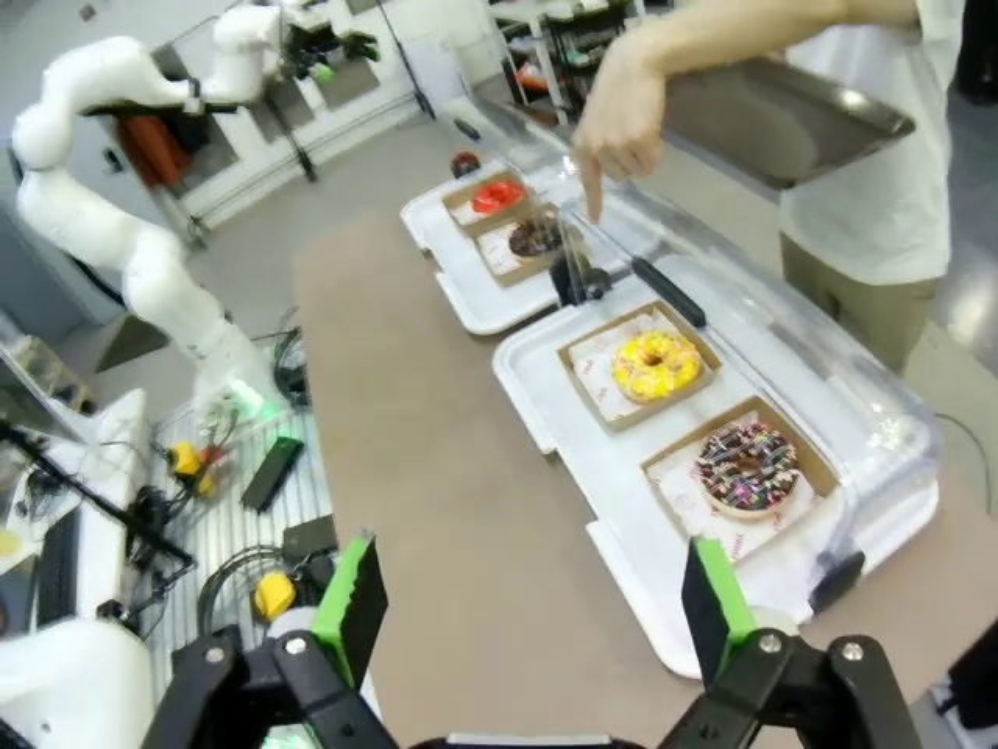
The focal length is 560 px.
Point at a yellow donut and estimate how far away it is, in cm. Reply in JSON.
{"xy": [657, 362], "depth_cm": 59.9}
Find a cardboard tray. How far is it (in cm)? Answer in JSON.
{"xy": [666, 404], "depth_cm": 57.6}
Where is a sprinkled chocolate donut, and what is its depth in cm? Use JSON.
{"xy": [746, 464], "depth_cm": 47.8}
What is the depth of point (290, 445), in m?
0.948
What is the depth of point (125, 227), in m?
0.779
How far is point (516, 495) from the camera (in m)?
0.586
